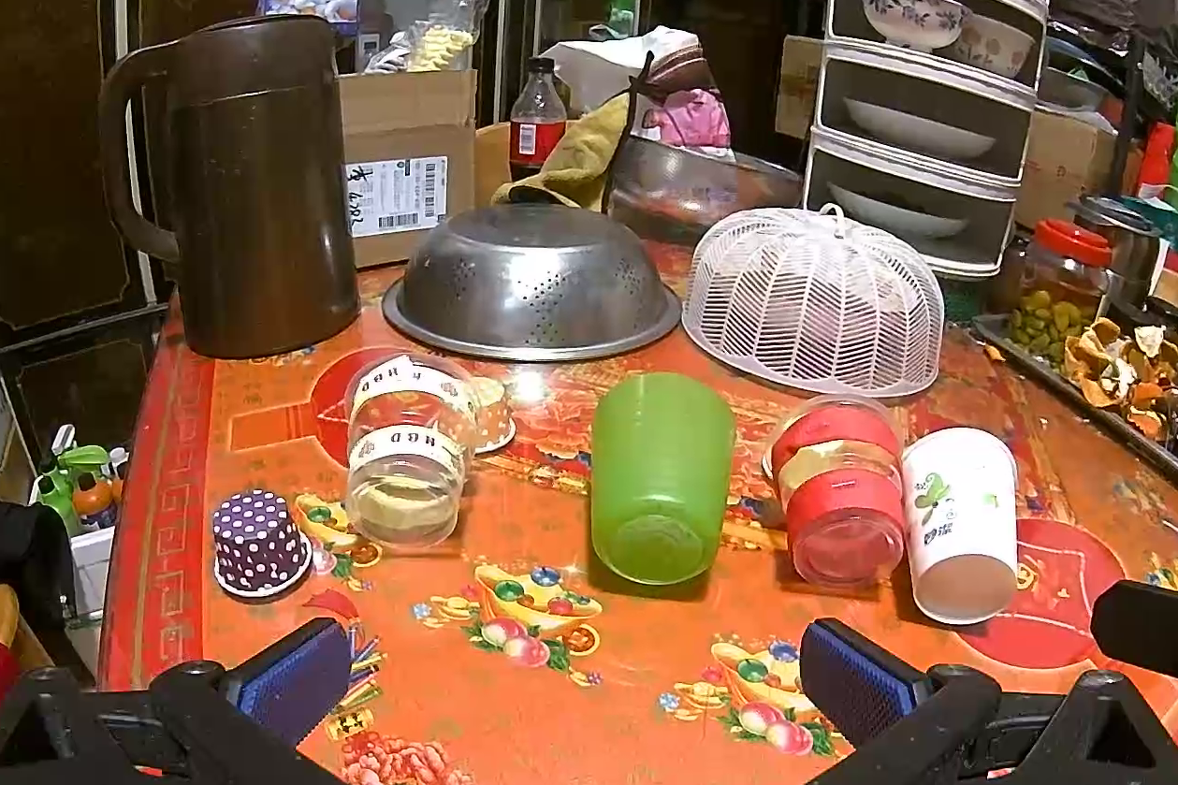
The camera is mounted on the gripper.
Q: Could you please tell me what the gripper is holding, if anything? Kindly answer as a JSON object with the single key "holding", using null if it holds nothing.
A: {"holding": null}
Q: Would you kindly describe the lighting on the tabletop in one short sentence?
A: The tabletop is brightly lit, with a glaring reflection near the upside-down metal colander.
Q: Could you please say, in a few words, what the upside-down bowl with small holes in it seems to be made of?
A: Shiny metal, perhaps stainless steel
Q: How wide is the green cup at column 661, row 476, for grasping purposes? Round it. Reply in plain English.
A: 0.06 meters
